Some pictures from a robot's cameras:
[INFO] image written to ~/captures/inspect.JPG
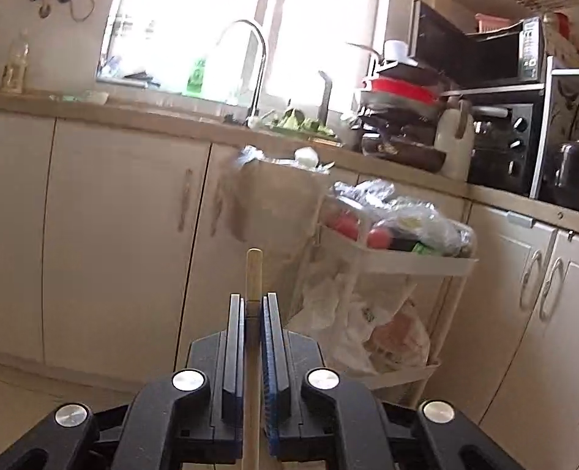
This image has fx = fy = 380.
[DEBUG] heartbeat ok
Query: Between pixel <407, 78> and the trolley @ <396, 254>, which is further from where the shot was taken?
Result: Pixel <407, 78>
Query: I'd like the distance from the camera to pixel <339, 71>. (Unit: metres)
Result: 1.445 m
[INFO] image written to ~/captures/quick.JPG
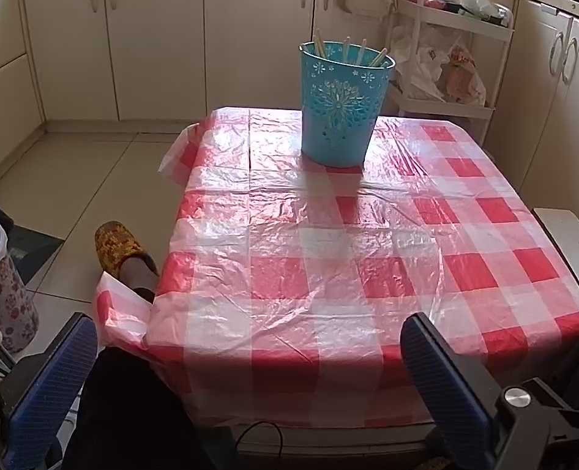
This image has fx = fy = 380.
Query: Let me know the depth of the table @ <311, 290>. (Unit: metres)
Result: 0.362 m
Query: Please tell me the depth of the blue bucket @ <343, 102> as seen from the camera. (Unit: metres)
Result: 0.471 m
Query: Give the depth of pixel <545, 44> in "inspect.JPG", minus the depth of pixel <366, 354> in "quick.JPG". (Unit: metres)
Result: 0.613 m
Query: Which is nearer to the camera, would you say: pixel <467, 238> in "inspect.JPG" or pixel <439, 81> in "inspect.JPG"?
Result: Pixel <467, 238> in "inspect.JPG"
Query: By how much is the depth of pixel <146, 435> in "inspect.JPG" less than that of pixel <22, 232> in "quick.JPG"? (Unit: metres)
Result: 0.862 m
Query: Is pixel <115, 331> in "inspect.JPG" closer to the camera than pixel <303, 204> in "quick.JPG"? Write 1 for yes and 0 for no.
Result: 0
